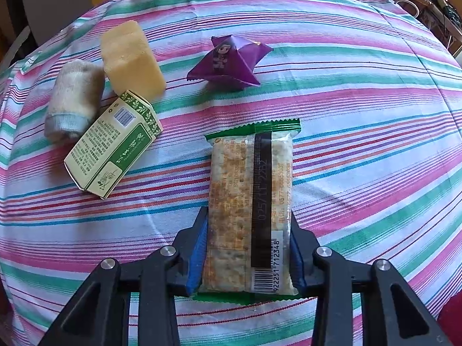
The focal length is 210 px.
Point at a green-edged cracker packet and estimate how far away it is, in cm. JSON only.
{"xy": [249, 191], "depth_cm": 10.8}
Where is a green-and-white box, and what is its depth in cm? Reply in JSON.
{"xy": [112, 144], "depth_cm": 12.0}
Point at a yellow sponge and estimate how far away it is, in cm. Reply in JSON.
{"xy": [129, 61], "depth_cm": 12.3}
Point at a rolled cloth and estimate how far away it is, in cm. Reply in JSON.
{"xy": [73, 97], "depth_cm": 12.3}
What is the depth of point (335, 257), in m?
0.072
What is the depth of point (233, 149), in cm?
11.8
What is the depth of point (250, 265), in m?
0.095
